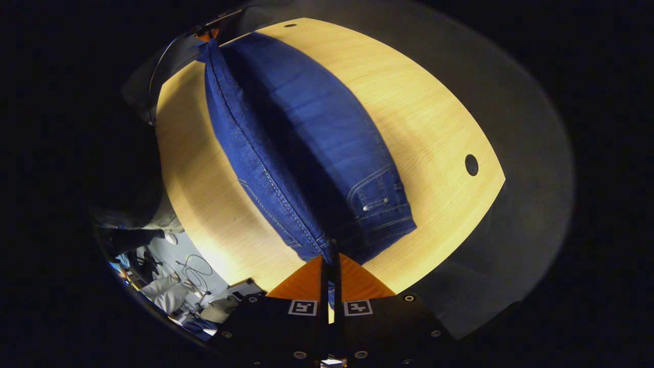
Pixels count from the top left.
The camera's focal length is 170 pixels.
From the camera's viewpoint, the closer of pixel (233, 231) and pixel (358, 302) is pixel (358, 302).
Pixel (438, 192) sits 255 millimeters from the camera.
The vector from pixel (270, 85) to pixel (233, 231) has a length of 317 millimeters.
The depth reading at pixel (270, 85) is 243 millimeters.
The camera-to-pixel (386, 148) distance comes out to 247 millimeters.
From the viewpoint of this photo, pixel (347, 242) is 230 millimeters away.
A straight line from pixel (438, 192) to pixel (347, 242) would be 195 millimeters long.
